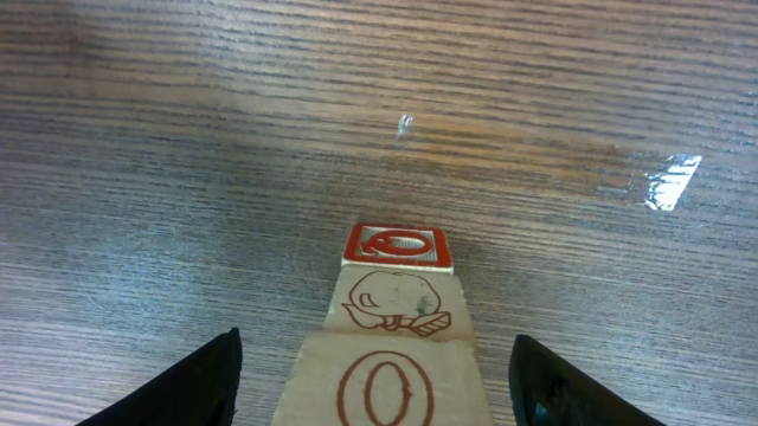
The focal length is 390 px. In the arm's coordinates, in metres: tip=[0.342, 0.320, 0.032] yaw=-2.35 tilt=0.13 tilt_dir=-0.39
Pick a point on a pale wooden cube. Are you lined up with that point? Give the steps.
Pale wooden cube: pixel (370, 380)
Spot straight below the gripper: (381, 275)
Gap right in the picture ≈ 0.001 m
Gap up in the picture ≈ 0.021 m (as if seen from straight overhead; perspective puts the point's pixel below the landing spot)
Picture right, in the arm's axes = (cos(yaw), sin(yaw)) = (cos(-2.35), sin(-2.35)) = (-0.703, -0.711)
Picture up, in the arm's axes = (-sin(yaw), cos(yaw)) = (0.711, -0.703)
Move = gap right · picture right + gap up · picture up = 0.001 · (-0.703, -0.711) + 0.021 · (0.711, -0.703) = (0.014, -0.015) m
New position = tip + move = (0.342, 0.320) + (0.014, -0.015) = (0.356, 0.305) m
Distance to move = √(0.014² + (-0.015)²) = 0.021 m
Lined up (within 0.02 m)? 0.021 ≥ 0.02, so no
